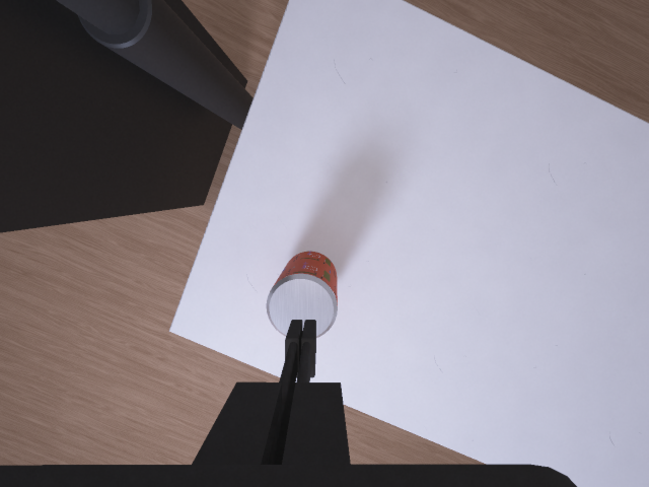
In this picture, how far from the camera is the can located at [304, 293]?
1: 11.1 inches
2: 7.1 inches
1
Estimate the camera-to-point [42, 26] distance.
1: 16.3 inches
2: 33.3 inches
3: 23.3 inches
1
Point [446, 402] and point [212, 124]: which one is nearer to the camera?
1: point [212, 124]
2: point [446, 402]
2
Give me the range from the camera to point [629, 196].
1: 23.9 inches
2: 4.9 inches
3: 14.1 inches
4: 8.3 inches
3
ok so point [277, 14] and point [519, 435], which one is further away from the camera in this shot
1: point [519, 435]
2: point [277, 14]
2
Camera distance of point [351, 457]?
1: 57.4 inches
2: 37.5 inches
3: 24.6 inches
1
